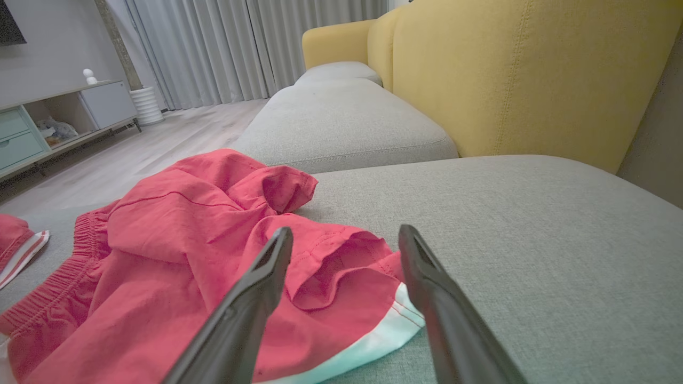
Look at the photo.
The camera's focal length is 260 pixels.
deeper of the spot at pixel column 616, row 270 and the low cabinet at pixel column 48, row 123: The low cabinet at pixel column 48, row 123
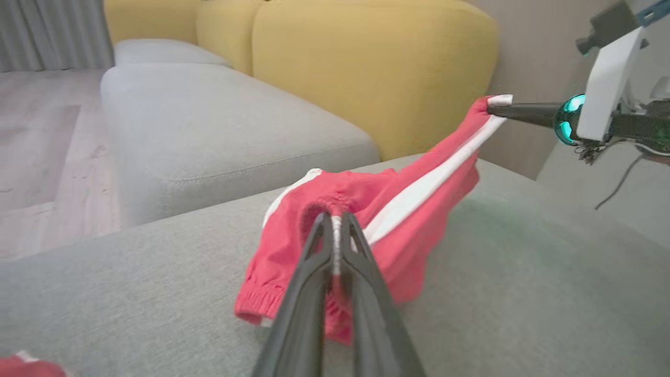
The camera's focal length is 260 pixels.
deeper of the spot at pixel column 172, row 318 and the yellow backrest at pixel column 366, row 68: The yellow backrest at pixel column 366, row 68
